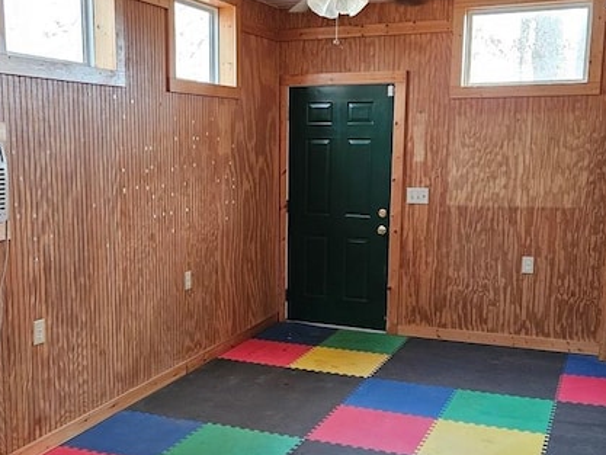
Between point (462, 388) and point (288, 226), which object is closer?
point (462, 388)

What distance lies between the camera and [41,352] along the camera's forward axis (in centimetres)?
363

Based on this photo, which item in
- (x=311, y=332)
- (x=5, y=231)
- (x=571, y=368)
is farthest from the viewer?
(x=311, y=332)

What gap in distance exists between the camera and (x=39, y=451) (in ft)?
11.9

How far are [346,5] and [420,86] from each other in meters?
2.01

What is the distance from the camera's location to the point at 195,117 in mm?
4969

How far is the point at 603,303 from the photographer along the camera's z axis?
5.42m

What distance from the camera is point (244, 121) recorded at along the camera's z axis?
5683 millimetres

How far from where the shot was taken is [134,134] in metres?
4.31

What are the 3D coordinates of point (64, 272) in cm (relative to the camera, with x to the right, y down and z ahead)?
(-127, 24, 376)

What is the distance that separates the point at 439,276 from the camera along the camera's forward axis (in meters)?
5.94

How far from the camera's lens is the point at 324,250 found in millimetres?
6300

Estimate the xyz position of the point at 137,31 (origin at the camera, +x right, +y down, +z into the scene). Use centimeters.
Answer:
(-99, -117, 426)

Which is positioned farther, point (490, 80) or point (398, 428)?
point (490, 80)

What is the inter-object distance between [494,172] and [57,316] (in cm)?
353

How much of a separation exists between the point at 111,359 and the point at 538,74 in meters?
3.75

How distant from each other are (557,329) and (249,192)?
2.64m

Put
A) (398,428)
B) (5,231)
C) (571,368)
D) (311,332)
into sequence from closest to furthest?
(5,231) → (398,428) → (571,368) → (311,332)

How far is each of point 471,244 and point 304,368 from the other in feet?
5.66

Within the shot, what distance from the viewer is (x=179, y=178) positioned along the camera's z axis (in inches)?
189

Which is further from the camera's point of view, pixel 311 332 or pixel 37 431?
pixel 311 332

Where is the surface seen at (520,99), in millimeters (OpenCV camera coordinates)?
(1645, -966, 5546)

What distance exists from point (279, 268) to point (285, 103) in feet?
4.76
